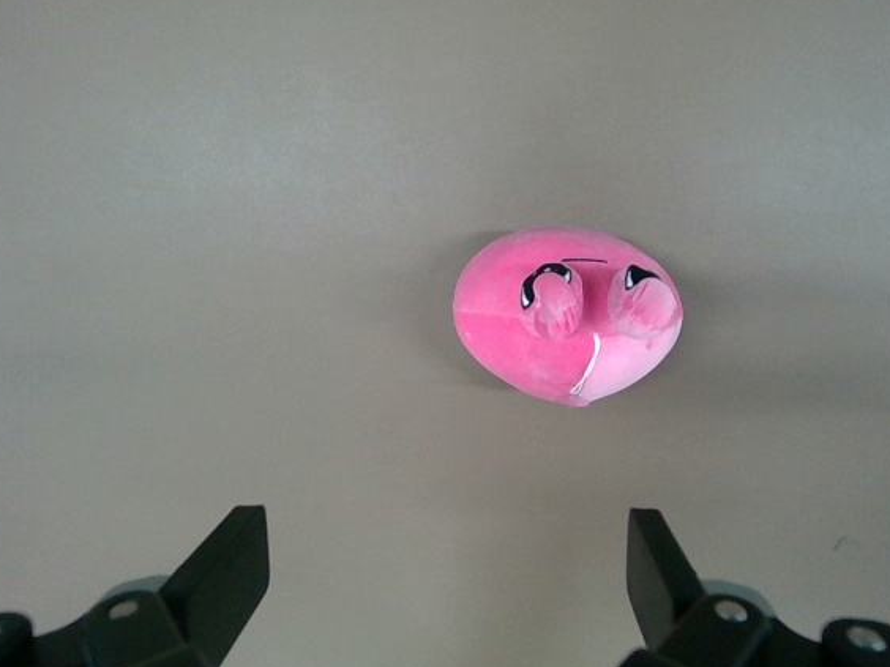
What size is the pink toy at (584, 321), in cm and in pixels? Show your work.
Physical span ≈ 17.7 cm
Endpoints: (468, 263), (662, 360)
Span in pixels = √((662 − 468)² + (360 − 263)²) = 217 px
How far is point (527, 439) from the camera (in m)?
0.620
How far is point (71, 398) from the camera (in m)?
0.622
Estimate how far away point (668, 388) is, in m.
0.610
